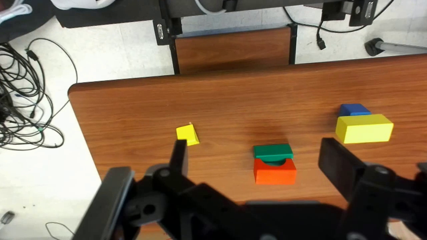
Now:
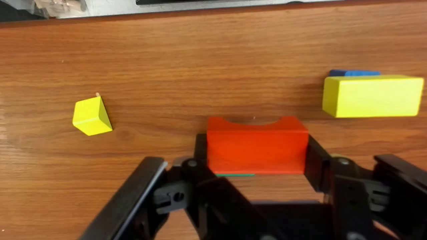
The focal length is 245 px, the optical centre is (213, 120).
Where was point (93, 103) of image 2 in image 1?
[188, 128]
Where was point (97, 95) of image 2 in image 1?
[190, 123]
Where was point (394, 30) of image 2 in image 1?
[384, 79]
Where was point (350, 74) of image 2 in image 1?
[353, 114]
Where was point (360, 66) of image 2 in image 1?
[360, 100]
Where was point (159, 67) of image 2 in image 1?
[231, 106]
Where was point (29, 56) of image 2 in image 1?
[145, 102]
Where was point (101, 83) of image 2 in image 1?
[193, 116]
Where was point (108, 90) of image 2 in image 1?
[197, 120]
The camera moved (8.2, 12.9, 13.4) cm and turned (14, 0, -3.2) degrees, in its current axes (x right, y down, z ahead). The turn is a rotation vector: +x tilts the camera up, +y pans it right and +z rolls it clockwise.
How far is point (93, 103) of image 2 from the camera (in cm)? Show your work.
Match in image 1: (188, 128)
Lens distortion: small
Corrected for the turn = (188, 128) rotated by (-14, 0, 3.2) degrees = (185, 188)
Disparity in x = 185 − 93 = 92 px
Pixels from centre = 185 − 213 = -28 px
Depth = (focal length × move right − pixels from centre × move ahead) ÷ disparity = (245 × 8.2 − (-28) × 13.4) ÷ 92 = (2009 − (-375.2)) ÷ 92 = 2384.2 ÷ 92 = 25.9 cm
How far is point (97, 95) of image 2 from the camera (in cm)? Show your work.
Match in image 1: (190, 123)
Lens distortion: small
Corrected for the turn = (190, 123) rotated by (-14, 0, 3.2) degrees = (187, 183)
Disparity in x = 187 − 97 = 90 px
Pixels from centre = 187 − 213 = -26 px
Depth = (focal length × move right − pixels from centre × move ahead) ÷ disparity = (245 × 8.2 − (-26) × 13.4) ÷ 90 = (2009 − (-348.4)) ÷ 90 = 2357.4 ÷ 90 = 26.2 cm
